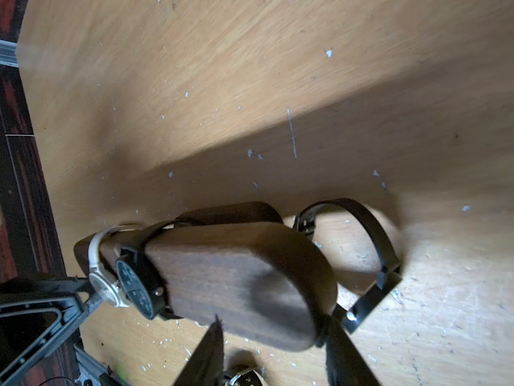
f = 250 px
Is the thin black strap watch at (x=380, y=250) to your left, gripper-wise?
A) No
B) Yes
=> A
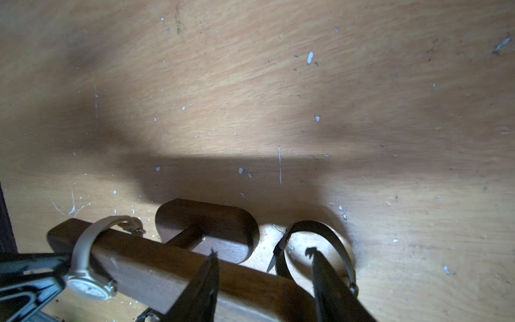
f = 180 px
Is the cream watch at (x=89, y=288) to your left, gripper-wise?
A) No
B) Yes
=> B
